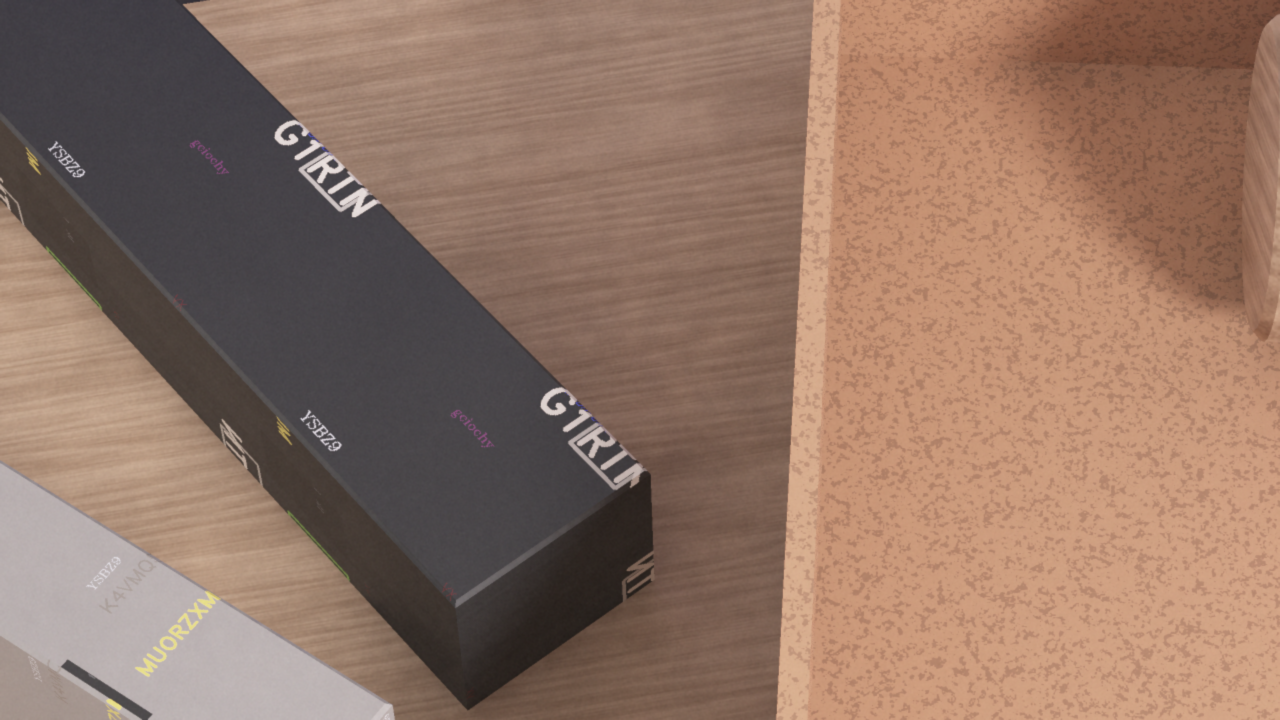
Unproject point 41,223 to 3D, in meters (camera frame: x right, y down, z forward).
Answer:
(-0.119, -0.027, 0.709)

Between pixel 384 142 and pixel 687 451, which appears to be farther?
pixel 384 142

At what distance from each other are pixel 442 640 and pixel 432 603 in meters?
0.01

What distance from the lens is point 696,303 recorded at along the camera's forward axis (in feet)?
2.32

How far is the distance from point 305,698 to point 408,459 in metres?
0.08

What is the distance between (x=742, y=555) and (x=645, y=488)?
3.8cm

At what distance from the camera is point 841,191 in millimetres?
718

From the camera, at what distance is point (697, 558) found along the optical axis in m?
0.67

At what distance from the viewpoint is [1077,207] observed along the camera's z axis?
715 millimetres

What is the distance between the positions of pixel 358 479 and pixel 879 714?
0.339ft

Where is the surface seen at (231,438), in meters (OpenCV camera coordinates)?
(-0.078, 0.015, 0.681)

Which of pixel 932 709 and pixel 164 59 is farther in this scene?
pixel 164 59

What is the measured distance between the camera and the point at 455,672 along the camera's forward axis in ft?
2.12

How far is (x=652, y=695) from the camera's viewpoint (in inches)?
25.74

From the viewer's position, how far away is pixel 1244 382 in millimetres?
689

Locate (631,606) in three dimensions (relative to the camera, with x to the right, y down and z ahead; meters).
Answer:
(-0.002, 0.046, 0.665)

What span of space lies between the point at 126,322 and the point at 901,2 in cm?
16.9

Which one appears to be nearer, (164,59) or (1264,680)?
(1264,680)

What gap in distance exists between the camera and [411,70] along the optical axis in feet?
2.44

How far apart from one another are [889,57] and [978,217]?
45 mm

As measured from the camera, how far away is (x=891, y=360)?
69.4 cm
